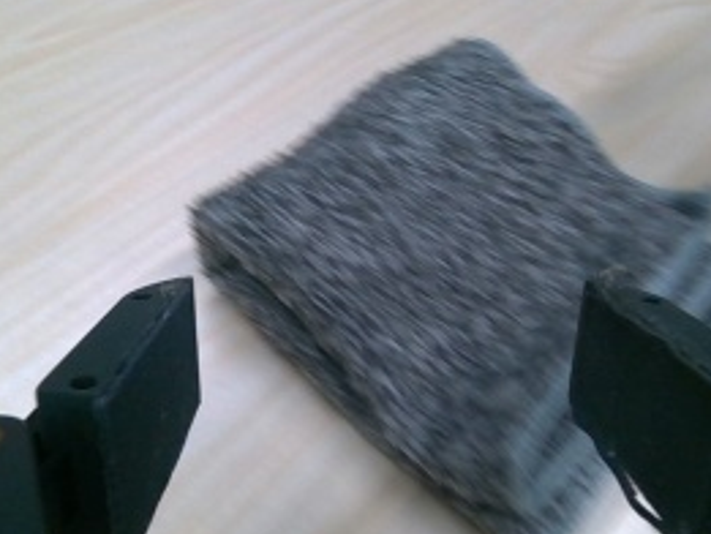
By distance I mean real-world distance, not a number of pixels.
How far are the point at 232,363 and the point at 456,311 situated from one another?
72 millimetres

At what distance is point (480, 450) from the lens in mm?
156

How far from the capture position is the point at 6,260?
0.651ft

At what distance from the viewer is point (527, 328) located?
0.176 meters

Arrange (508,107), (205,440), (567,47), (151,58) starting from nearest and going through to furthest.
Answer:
(205,440) < (508,107) < (151,58) < (567,47)

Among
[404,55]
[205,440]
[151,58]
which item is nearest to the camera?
[205,440]

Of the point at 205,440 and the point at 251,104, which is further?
the point at 251,104

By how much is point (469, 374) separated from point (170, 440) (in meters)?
0.101

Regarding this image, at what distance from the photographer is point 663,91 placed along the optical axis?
11.69 inches

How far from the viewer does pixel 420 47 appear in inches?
11.59

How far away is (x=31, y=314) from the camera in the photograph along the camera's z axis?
0.188 meters

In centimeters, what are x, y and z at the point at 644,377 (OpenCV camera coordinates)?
(4.1, 1.6, 8.4)

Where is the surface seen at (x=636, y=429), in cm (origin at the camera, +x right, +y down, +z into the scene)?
(4.0, 2.3, 8.6)

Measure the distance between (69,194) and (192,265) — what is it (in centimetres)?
5.7

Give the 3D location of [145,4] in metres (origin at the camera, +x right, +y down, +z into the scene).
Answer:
(-0.103, -0.129, 0.290)

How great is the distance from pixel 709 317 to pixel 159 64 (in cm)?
24.3

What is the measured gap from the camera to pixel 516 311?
0.587 feet

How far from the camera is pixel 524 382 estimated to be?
0.540 ft

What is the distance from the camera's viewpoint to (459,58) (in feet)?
0.722

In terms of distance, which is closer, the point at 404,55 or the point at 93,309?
the point at 93,309

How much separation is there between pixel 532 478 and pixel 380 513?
44 mm

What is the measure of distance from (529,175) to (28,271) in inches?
6.84

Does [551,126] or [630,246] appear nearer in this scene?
[630,246]
